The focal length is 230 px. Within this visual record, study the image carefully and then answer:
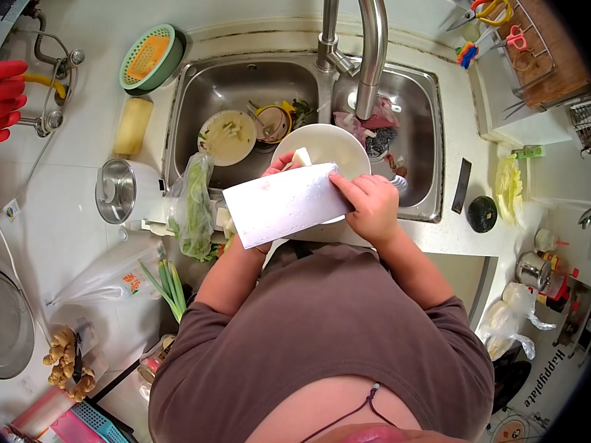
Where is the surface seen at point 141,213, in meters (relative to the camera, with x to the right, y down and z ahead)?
(-0.456, -0.021, 0.566)

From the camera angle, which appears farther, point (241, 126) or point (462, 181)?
point (241, 126)

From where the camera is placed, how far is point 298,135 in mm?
456

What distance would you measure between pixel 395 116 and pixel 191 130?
2.155 feet

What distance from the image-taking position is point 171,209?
21.69 inches

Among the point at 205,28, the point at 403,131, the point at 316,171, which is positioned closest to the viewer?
the point at 316,171

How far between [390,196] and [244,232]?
202mm

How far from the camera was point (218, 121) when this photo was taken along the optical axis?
641 mm

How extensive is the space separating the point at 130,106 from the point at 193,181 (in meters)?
0.324

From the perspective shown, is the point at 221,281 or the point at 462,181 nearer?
the point at 221,281

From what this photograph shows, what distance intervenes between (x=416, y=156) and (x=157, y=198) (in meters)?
0.784

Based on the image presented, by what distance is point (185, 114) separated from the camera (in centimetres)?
56.6

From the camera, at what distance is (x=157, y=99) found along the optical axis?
1.732ft

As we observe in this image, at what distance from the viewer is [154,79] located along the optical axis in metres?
0.435

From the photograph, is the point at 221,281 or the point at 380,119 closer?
the point at 221,281

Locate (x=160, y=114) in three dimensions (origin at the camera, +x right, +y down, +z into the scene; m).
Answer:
(-0.393, -0.322, 0.532)

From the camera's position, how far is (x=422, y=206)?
53.6 cm

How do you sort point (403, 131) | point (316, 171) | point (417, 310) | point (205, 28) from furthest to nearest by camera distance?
point (403, 131), point (205, 28), point (316, 171), point (417, 310)

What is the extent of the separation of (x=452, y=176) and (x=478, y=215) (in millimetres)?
127

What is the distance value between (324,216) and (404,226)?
32.0 cm

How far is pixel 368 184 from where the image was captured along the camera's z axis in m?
0.306

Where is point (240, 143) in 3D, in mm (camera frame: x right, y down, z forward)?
(-166, -241, 653)

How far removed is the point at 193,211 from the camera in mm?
499
